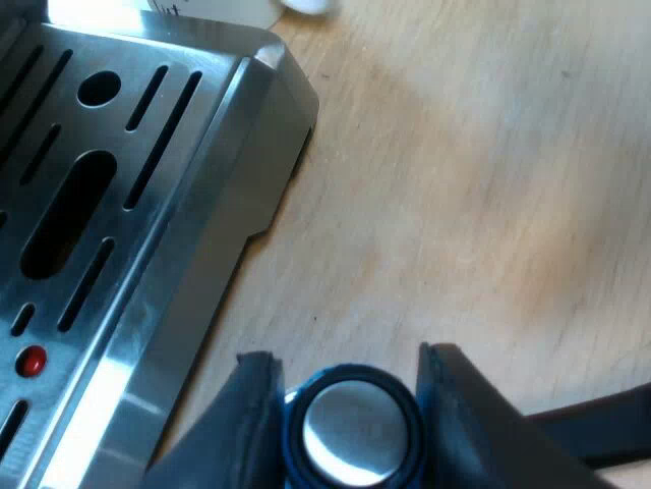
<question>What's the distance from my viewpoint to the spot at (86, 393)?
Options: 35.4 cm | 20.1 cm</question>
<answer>20.1 cm</answer>
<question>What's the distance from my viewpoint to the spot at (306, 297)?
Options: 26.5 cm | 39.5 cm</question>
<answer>26.5 cm</answer>
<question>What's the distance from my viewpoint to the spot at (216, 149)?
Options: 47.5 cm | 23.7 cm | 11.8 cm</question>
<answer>23.7 cm</answer>
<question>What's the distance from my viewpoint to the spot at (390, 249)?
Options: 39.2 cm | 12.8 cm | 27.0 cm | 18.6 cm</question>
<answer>27.0 cm</answer>
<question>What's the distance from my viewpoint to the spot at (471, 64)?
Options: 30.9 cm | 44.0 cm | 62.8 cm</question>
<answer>30.9 cm</answer>
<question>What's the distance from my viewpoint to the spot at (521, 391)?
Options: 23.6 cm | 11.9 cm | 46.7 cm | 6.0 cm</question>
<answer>23.6 cm</answer>
